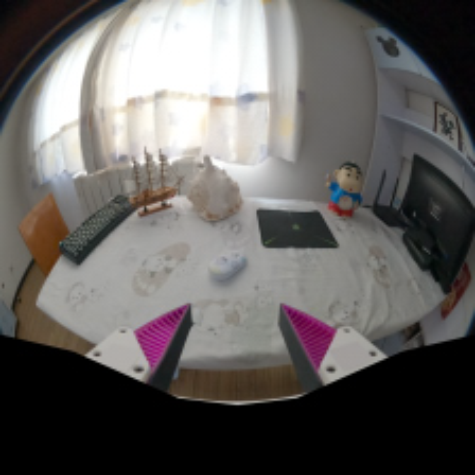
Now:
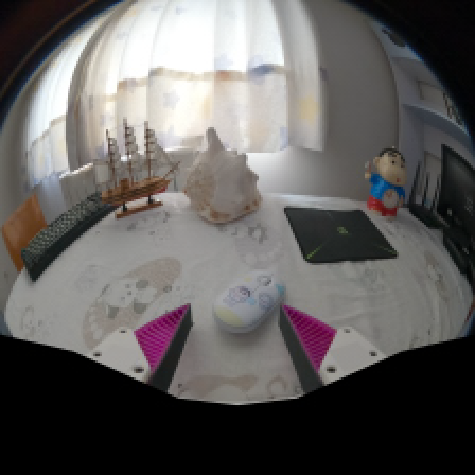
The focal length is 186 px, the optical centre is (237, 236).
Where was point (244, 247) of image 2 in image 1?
[227, 236]
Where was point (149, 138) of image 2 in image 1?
[163, 161]
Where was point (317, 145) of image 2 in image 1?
[291, 157]
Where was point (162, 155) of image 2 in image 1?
[172, 173]
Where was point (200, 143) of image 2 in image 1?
[198, 153]
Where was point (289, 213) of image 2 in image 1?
[260, 213]
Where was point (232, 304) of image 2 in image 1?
[217, 265]
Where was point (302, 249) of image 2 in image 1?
[262, 238]
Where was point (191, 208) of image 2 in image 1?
[193, 210]
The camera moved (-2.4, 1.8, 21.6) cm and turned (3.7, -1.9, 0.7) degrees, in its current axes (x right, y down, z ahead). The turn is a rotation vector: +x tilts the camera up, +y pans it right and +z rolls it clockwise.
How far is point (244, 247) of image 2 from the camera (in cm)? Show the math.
In image 1: (227, 236)
Lens distortion: small
Without the rotation = (227, 236) rotated by (-3.7, 1.9, -0.7) degrees = (233, 248)
Disparity in x = 233 - 244 = -11 px
Pixels from centre = 233 - 237 = -4 px
Depth = (focal length × move right - pixels from centre × move ahead) / disparity = (186 × (-2.4) - (-4) × 21.6) / (-11) = (-446.4 - (-86.4)) / (-11) = -360 / (-11) = 32.7 cm
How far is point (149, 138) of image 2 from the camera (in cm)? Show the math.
In image 1: (163, 161)
Lens distortion: too large to triangulate
Depth by eye ≈ 35.2 cm
